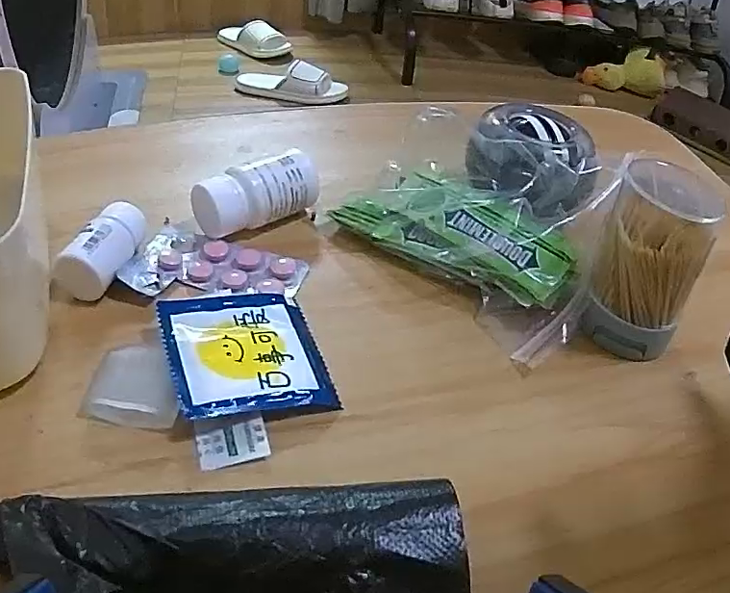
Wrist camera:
Prompt: I'd like the distance from the camera to the spot at pixel (x=679, y=446). Answer in centimetres. Roughly is fine.
Response: 28 cm

Prompt: Are the camera and the spot at pixel (x=458, y=560) separated by more than 9.3 cm?
Response: yes

Prompt: In this picture, how far from the camera is the spot at pixel (x=658, y=109) in centimetres? Roughly is fine.
Response: 181 cm

